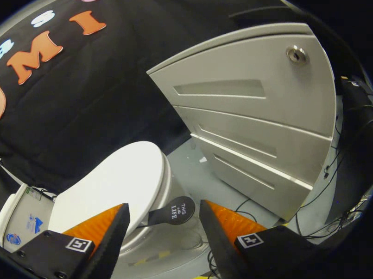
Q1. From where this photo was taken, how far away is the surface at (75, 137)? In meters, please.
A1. About 0.956 meters from the camera.

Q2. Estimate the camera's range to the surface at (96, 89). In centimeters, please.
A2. 85.5 centimeters or so.

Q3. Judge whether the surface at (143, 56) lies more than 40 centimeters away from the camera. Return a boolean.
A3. true

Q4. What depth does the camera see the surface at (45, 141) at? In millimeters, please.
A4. The surface at (45, 141) sits about 826 millimeters away.

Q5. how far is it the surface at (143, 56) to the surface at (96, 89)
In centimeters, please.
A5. 42.1 centimeters or so.

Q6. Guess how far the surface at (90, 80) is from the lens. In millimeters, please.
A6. Roughly 799 millimeters.

